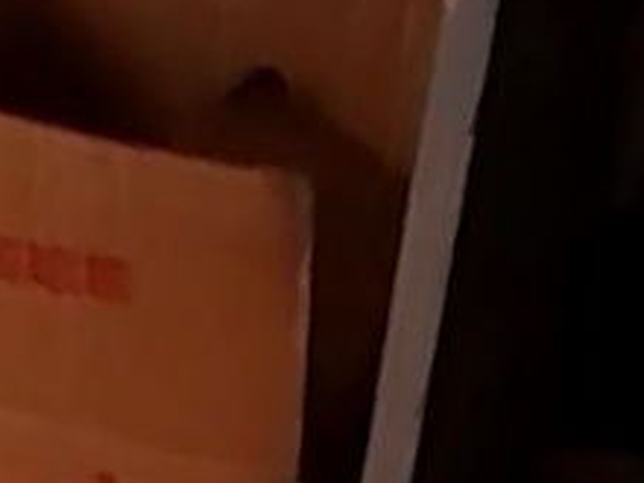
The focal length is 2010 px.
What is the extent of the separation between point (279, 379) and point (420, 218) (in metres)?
0.116

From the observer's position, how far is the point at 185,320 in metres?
0.711

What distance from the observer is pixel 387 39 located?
2.978 feet

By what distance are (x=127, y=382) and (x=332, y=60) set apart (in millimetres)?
254

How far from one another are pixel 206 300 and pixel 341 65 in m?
0.248

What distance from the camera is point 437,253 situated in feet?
2.037

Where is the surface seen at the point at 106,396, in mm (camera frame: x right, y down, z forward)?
(-78, 56, 729)

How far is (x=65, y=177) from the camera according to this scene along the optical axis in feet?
2.191

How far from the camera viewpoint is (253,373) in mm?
713

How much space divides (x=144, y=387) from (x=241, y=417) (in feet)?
0.121

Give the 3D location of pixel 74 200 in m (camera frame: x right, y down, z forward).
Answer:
(-0.084, -0.014, 0.679)

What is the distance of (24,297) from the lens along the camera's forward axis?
2.383 ft

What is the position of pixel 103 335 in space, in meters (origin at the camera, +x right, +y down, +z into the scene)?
(-0.078, 0.034, 0.721)

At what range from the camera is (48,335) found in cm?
72.7

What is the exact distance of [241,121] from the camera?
0.953 m

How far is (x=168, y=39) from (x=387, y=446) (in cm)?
36.0

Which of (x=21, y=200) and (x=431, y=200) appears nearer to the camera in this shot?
(x=431, y=200)

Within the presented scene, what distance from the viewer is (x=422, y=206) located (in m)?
0.615

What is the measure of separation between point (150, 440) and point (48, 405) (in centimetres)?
4.1
